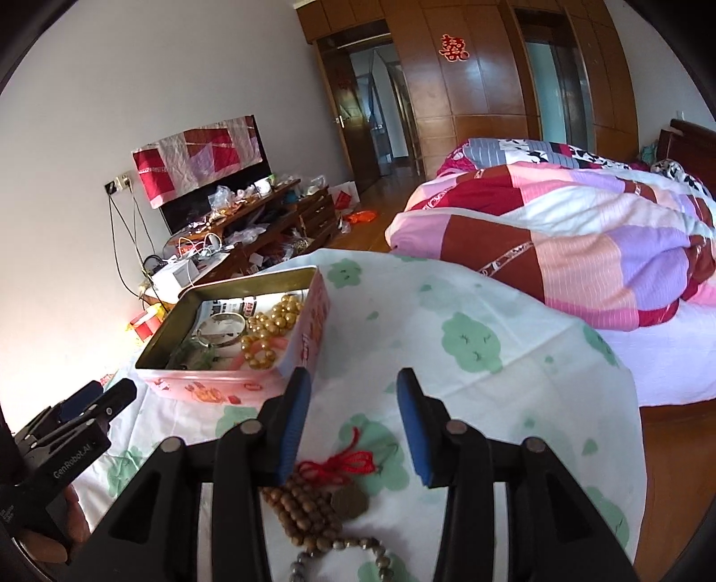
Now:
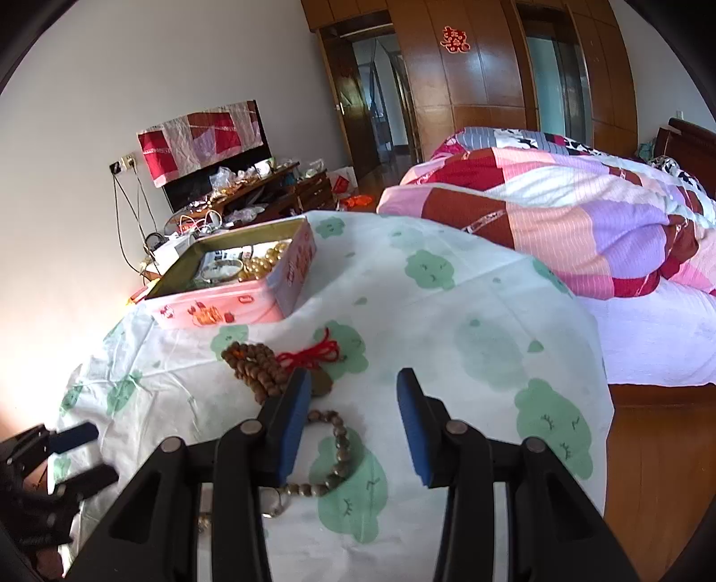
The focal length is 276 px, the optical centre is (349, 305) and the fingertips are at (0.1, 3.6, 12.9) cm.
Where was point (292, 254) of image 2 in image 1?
[305, 323]
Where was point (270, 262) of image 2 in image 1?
[277, 324]
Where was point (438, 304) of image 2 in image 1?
[487, 396]
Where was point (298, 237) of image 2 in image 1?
[311, 298]
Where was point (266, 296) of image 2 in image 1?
[277, 385]
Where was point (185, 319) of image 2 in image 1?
[184, 394]
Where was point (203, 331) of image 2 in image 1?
[205, 409]
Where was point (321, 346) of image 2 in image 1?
[351, 456]
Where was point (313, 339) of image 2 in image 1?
[340, 440]
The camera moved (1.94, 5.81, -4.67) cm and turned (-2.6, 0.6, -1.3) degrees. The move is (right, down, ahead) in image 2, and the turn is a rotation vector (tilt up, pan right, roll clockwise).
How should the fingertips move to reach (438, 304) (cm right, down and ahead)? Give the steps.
Same point in image 1: (487, 396)
Lens distortion: too large to triangulate
Depth by eye ≈ 21.7 cm
Right of the camera ≈ 7.3 cm
Down from the camera ≈ -0.1 cm
From the fingertips = (right, down, depth) - fingertips = (7.3, -0.1, 21.7) - (0.1, 3.6, 12.9) = (7.2, -3.7, 8.8) cm
Would the fingertips close on that exact spot? no
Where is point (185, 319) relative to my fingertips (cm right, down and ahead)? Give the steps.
Same point in image 1: (184, 394)
Lens distortion: too large to triangulate
Depth by eye ≈ 27.6 cm
Right of the camera ≈ -18.8 cm
Down from the camera ≈ 1.7 cm
From the fingertips = (right, down, depth) - fingertips = (-18.8, 1.7, 27.6) - (0.1, 3.6, 12.9) = (-18.9, -1.9, 14.7) cm
Would the fingertips close on that exact spot? no
